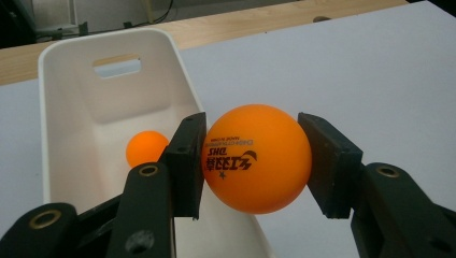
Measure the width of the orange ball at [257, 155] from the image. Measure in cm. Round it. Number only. 4
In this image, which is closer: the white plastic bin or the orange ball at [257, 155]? orange ball
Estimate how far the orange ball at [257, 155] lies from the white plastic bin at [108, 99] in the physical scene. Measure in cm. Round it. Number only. 21
